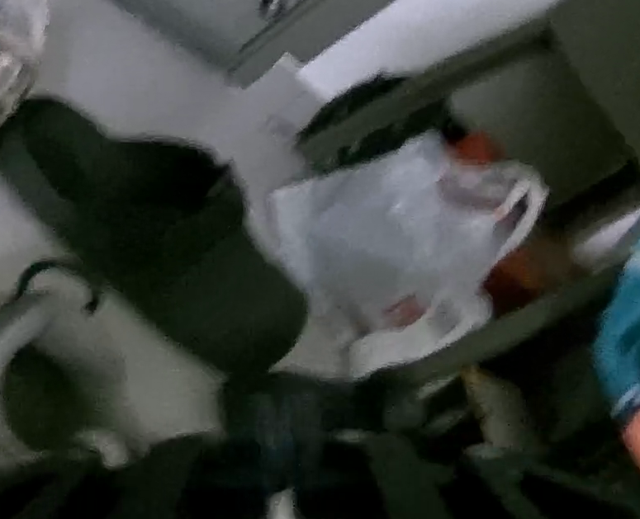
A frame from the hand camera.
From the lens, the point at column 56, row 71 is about 18.9 in away.
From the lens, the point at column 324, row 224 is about 24.8 in away.
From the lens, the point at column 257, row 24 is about 27.9 in away.
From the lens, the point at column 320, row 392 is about 16.9 in away.
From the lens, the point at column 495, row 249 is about 23.1 in away.
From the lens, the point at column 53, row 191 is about 14.4 in away.
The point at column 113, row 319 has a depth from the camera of 15.8 in.
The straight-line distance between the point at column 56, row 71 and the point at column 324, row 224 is 12.0 in.
